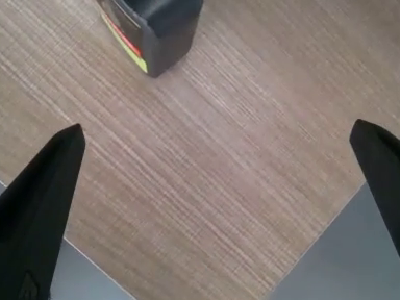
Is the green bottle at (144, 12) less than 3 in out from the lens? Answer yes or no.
no
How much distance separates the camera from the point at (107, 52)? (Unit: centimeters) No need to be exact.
24 cm
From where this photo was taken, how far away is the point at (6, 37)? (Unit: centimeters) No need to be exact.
23 cm
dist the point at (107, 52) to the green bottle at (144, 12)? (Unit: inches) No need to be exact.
4 in
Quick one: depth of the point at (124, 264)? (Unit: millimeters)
230 mm
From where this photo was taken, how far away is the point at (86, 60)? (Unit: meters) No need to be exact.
0.23 m
